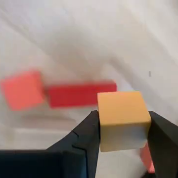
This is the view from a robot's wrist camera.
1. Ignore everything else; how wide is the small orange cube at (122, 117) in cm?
about 2.9 cm
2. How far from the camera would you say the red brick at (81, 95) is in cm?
about 17.7 cm
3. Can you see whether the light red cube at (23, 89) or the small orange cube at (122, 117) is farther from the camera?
the light red cube
